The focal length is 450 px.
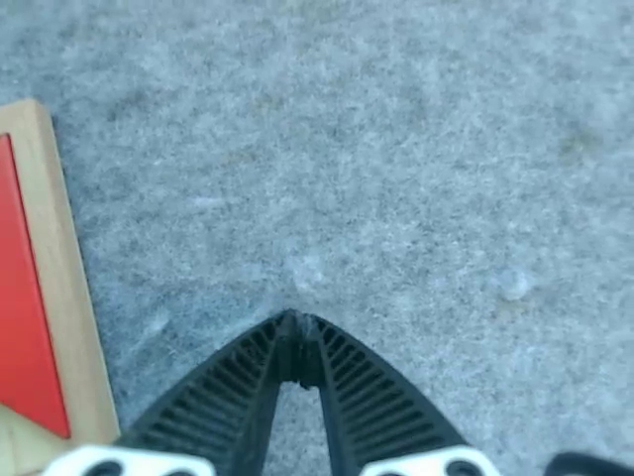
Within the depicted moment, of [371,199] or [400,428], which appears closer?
[400,428]

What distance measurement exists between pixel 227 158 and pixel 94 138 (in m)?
0.05

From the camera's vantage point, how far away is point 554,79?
0.519 feet

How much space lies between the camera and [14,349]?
0.13 m

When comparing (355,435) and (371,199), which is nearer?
(355,435)

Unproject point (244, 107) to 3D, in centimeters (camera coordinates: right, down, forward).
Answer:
(-2.4, -4.3, 15.6)

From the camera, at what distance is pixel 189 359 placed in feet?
0.46

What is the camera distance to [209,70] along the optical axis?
159 mm

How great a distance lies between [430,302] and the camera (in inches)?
5.68

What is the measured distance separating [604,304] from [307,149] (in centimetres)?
10.8

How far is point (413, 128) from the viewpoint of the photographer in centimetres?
15.5

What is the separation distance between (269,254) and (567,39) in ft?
0.43

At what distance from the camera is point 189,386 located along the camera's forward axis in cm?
9.7

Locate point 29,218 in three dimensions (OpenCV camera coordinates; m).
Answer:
(-0.089, -0.004, 0.141)

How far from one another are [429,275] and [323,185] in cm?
4.5

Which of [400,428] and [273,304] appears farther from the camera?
[273,304]

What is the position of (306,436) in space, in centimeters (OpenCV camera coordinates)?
(-0.2, 6.1, 13.6)

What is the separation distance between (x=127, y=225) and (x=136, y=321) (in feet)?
0.10

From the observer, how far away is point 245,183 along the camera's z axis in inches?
5.95

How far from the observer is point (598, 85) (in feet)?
0.52
